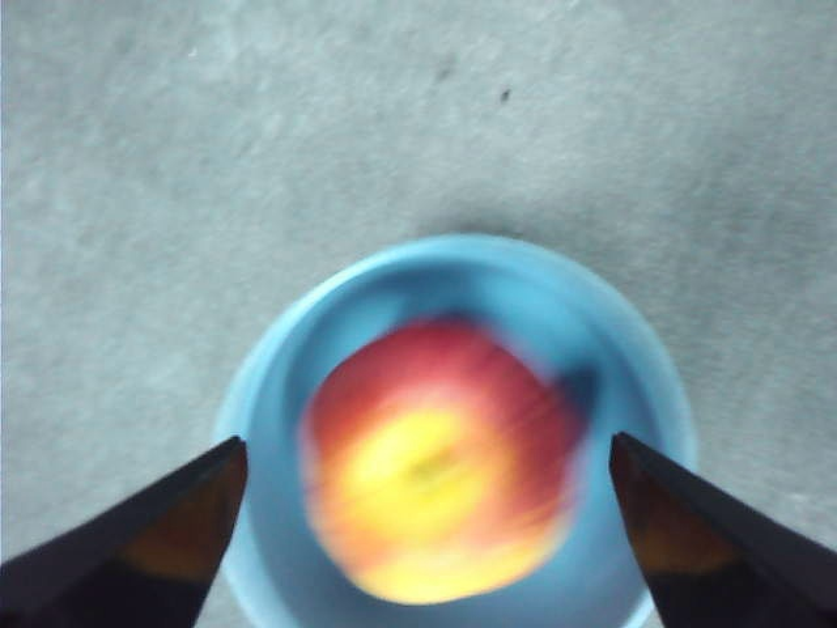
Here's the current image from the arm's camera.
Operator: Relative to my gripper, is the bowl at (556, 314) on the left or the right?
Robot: It's right for the bowl at (556, 314).
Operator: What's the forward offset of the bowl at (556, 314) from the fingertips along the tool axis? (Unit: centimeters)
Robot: Looks like 6 cm.
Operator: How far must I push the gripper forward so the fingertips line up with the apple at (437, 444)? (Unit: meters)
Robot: 0.02 m from the fingertips.
